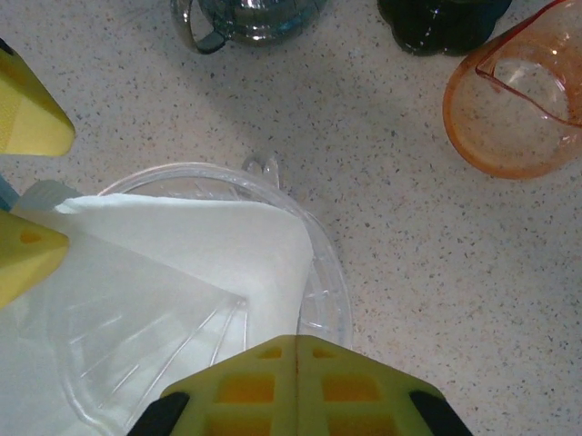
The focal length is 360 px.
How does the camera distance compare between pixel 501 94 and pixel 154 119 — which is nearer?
pixel 501 94

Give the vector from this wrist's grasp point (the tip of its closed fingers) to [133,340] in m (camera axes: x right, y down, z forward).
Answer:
(-0.067, 0.014, 0.053)

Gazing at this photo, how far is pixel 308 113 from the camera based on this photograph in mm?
286

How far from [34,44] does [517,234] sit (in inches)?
17.16

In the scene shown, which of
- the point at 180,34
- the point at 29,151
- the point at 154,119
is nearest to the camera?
the point at 29,151

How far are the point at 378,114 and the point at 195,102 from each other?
0.150m

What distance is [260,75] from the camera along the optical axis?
291 mm

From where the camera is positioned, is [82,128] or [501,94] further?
[82,128]

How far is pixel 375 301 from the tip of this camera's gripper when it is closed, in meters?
0.196

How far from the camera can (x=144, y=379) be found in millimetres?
150

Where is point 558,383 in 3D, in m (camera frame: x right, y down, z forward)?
(0.198, 0.120, 0.262)

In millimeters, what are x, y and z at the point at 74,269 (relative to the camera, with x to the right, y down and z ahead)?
(-77, 17, 125)

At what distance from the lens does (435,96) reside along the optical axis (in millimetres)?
277

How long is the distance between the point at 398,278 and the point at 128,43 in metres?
0.300

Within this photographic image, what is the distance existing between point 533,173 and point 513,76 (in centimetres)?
7.6

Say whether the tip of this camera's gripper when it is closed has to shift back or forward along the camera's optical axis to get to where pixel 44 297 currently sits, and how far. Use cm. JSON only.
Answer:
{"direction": "forward", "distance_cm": 3.3}

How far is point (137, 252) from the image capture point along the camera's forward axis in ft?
0.418

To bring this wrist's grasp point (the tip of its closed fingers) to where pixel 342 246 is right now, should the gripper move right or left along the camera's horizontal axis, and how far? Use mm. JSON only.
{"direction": "right", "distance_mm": 38}

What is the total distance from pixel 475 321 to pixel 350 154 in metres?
0.159

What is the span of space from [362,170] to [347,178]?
1.3 cm

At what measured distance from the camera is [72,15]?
0.310 m

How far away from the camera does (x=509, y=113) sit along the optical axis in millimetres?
270

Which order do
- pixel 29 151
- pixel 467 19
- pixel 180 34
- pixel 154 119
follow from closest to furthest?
pixel 29 151 → pixel 180 34 → pixel 467 19 → pixel 154 119

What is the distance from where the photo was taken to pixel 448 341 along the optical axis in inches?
10.65

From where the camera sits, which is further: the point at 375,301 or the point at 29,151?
the point at 375,301

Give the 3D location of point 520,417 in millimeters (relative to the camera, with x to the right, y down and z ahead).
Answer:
(171, 147, 264)

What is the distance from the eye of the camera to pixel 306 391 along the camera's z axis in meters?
0.063
